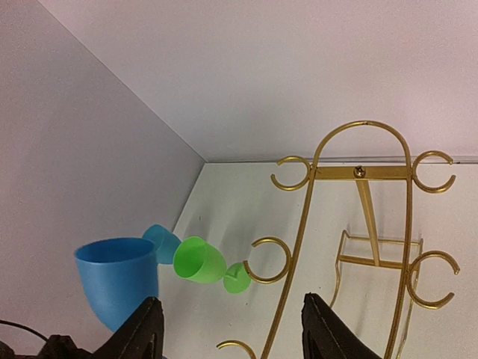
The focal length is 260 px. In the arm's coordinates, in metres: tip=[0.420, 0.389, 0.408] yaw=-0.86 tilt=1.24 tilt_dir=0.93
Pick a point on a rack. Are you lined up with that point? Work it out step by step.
Rack: pixel (362, 175)
Going straight down, the gripper lands at: (358, 337)
Offset right in the image ≈ 0.069 m
Offset up in the image ≈ 0.094 m
Image right, in the arm's axes = (cos(yaw), sin(yaw)) = (cos(-0.86), sin(-0.86)) = (0.652, -0.758)
Image up, in the arm's axes = (-sin(yaw), cos(yaw)) = (0.758, 0.652)
Move = offset right · image right + offset up · image up = 0.069 · (0.652, -0.758) + 0.094 · (0.758, 0.652) = (0.116, 0.009) m
New position = tip + move = (0.420, 0.389) + (0.116, 0.009) = (0.536, 0.398) m
Length of the move = √(0.116² + 0.009²) = 0.116 m
Lined up (within 0.02 m)? 0.116 ≥ 0.02, so no
